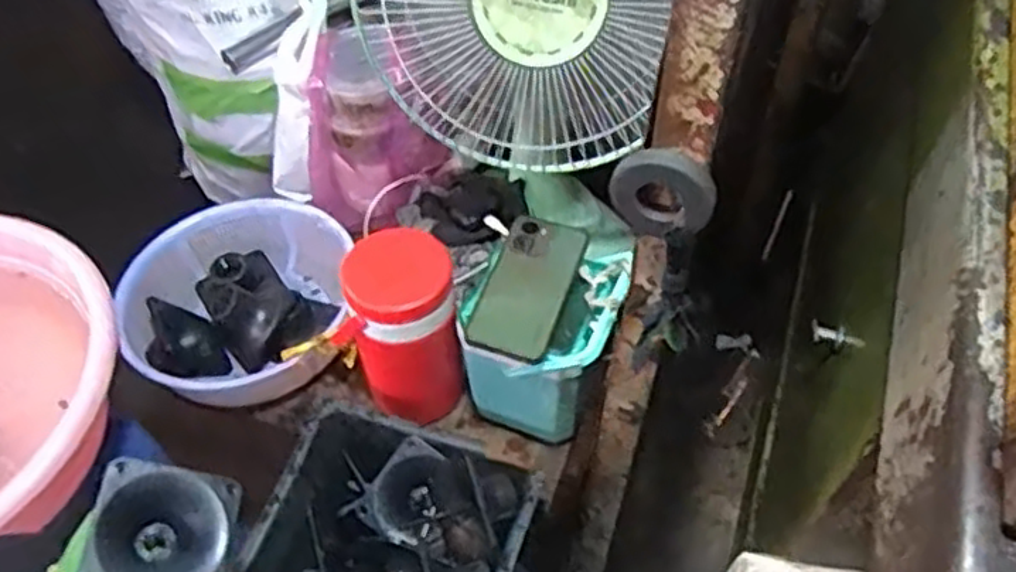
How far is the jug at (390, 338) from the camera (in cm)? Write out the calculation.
Opposite edges: (401, 226), (421, 425)
Physical size ≈ 20.5 cm
Size in pixels = √((421 − 401)² + (425 − 226)²) = 200 px
Focal length ≈ 870 px
Distance from the camera = focal length × physical size ÷ size in pixels = 870 × 20.5 ÷ 200 = 89.2 cm
